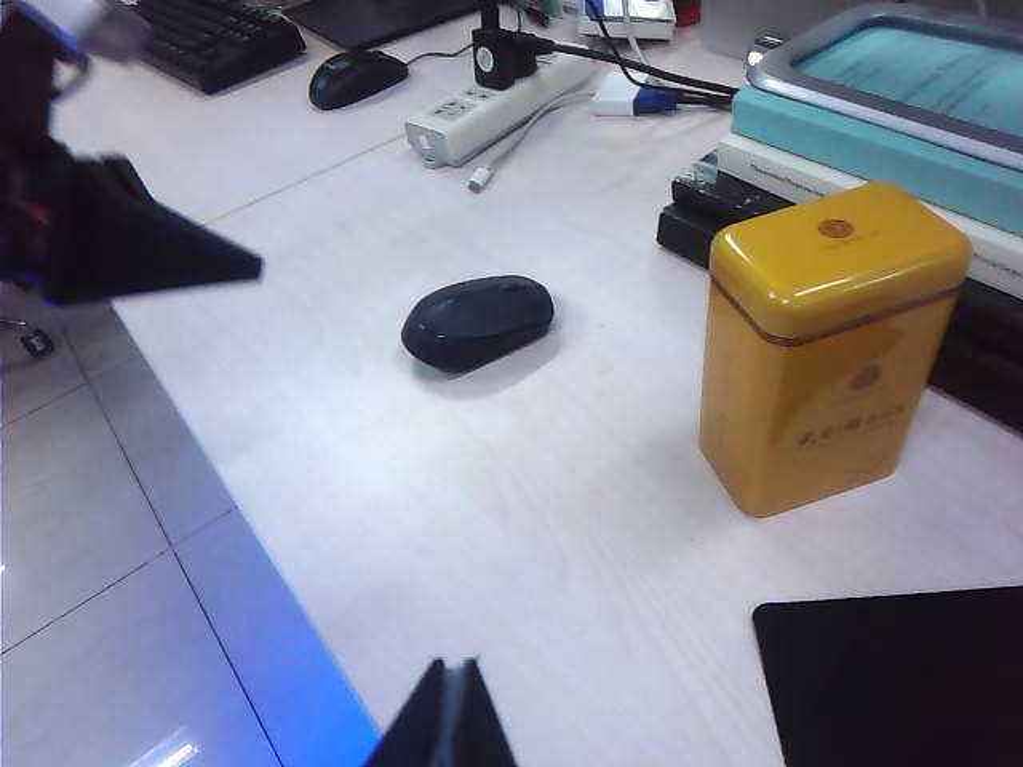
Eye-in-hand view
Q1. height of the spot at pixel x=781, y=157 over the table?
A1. 0.071 meters

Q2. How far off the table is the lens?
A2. 0.306 meters

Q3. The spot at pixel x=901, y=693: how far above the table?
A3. 0.000 meters

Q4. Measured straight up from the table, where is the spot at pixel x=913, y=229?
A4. 0.134 meters

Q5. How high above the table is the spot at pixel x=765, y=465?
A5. 0.039 meters

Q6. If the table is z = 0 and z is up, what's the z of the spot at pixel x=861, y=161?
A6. 0.082 meters

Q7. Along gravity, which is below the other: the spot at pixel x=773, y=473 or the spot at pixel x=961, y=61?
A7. the spot at pixel x=773, y=473

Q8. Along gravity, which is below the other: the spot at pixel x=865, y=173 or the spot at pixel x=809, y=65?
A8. the spot at pixel x=865, y=173

